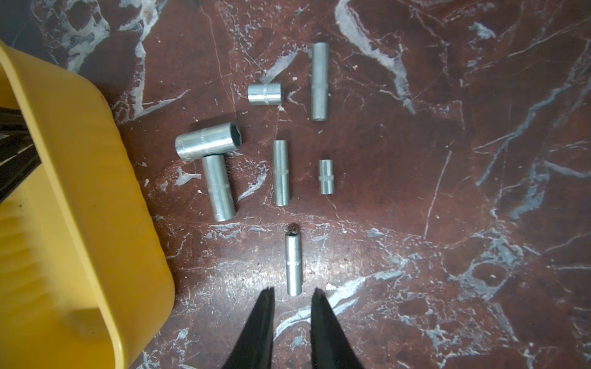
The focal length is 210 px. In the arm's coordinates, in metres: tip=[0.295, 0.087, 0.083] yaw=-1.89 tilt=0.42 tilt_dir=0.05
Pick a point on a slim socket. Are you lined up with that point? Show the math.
Slim socket: at (293, 261)
Going straight down, the gripper lands at: (306, 241)
Error right in the picture ~ -0.009 m
Error up in the picture ~ -0.012 m
Picture right, in the arm's axes = (cos(yaw), sin(yaw)) = (cos(-1.89), sin(-1.89)) = (-0.314, -0.949)
Picture up, in the arm's axes = (-sin(yaw), cos(yaw)) = (0.949, -0.314)
Move = error right * picture right + error up * picture up = -0.009 * (-0.314, -0.949) + (-0.012) * (0.949, -0.314) = (-0.009, 0.012) m
Goal = tip + move = (0.295, 0.087) + (-0.009, 0.012) = (0.286, 0.099) m
Length of the move = sqrt((-0.009)**2 + 0.012**2) = 0.015 m
Lined up (within 0.02 m)? 0.015 < 0.02, so yes
